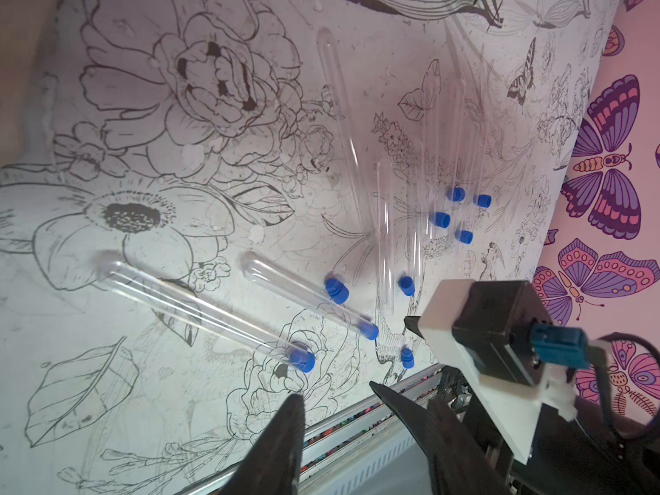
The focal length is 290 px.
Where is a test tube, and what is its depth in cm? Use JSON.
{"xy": [128, 280], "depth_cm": 15.3}
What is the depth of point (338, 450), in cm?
32.9
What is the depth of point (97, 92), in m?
0.128
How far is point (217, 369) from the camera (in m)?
0.202
